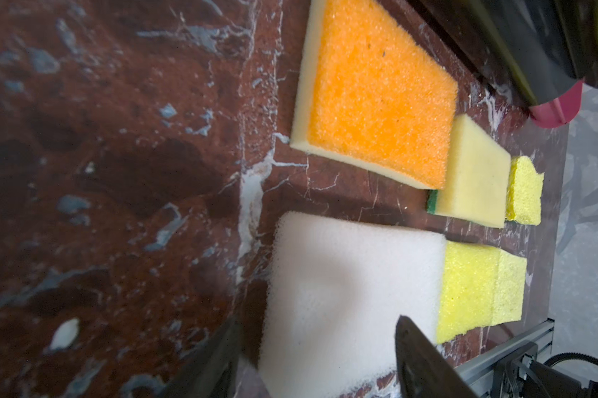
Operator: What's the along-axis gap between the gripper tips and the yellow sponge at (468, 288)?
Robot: Looks like 8.6 cm.
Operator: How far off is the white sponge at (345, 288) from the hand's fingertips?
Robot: I estimate 2.2 cm.
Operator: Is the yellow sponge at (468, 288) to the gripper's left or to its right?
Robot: Confirmed: right.
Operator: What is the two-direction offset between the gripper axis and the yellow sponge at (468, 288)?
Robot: Shift 13.0 cm right and 7.2 cm down.
